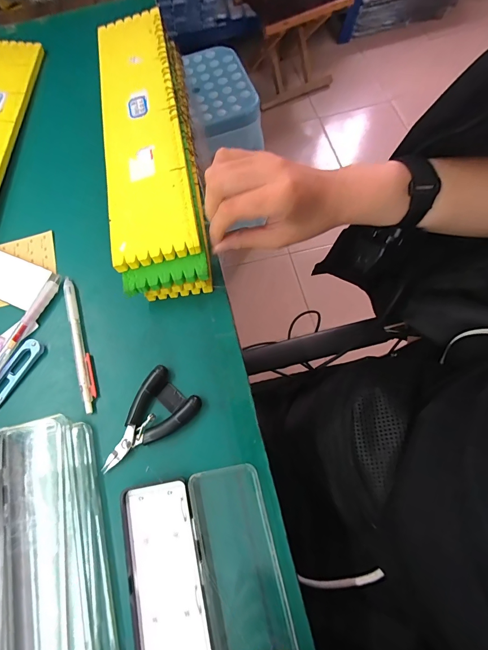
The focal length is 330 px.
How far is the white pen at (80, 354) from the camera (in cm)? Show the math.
Edge pixels: (69, 278), (92, 413)
Real size across the view ≈ 13.4 cm
Apparent size = √((92 - 69)² + (413 - 278)²) = 137 px
Distance from the camera = focal length · real size / apparent size = 330 · 13.4 / 137 = 32.3 cm
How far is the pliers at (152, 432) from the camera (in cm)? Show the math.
Edge pixels: (177, 390), (102, 472)
Real size across the view ≈ 9.6 cm
Apparent size = √((177 - 102)² + (472 - 390)²) = 111 px
Distance from the camera = focal length · real size / apparent size = 330 · 9.6 / 111 = 28.5 cm
